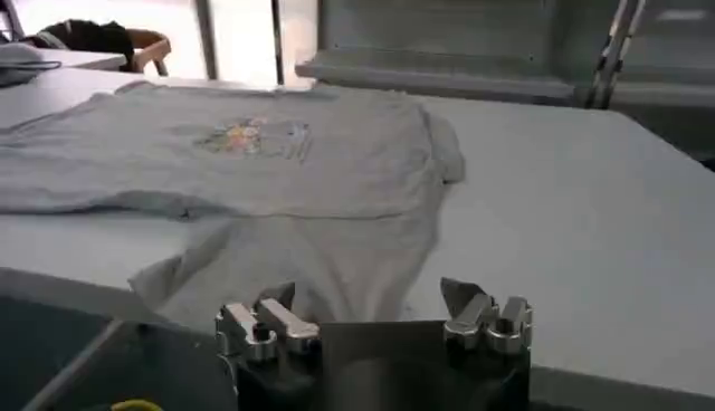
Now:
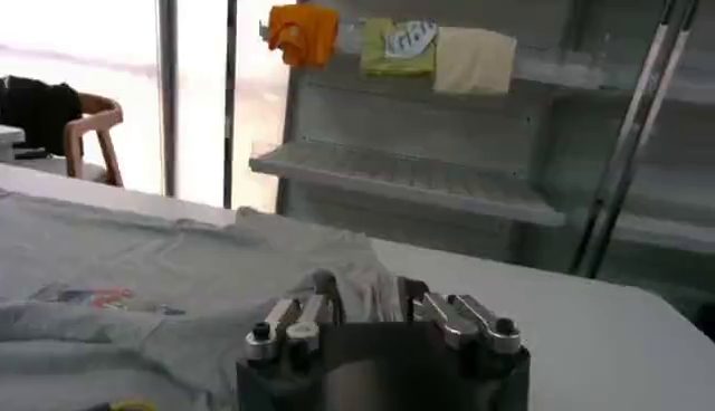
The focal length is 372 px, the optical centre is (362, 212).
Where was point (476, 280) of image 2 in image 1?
[487, 110]
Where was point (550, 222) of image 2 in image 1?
[561, 95]
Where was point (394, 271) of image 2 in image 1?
[430, 108]
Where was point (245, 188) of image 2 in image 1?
hidden
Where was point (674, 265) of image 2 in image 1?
[682, 131]
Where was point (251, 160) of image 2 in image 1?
[296, 67]
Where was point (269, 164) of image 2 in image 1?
[310, 68]
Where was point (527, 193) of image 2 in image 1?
[542, 74]
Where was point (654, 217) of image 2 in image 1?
[660, 83]
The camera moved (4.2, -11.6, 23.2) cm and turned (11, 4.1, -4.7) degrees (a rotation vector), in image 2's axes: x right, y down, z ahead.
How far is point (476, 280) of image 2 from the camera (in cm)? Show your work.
In image 1: (487, 110)
Lens distortion: small
With the camera's turn undone = (487, 110) rotated by (-11, -4.1, 4.7) degrees = (459, 194)
Shift in y = 194 - 280 = -86 px
Pixels from centre = 194 - 212 = -18 px
Depth = (focal length · move down - pixels from centre · move ahead) / shift = (372 · (-11.6) - (-18) · 23.2) / (-86) = (-4315.2 - (-417.6)) / (-86) = -3897.6 / (-86) = 45.3 cm
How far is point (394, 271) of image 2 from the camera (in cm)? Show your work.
In image 1: (430, 108)
Lens distortion: small
With the camera's turn undone = (430, 108) rotated by (-11, -4.1, 4.7) degrees = (406, 187)
Shift in y = 187 - 271 = -84 px
Pixels from centre = 187 - 212 = -25 px
Depth = (focal length · move down - pixels from centre · move ahead) / shift = (372 · (-11.6) - (-25) · 23.2) / (-84) = (-4315.2 - (-580)) / (-84) = -3735.2 / (-84) = 44.5 cm
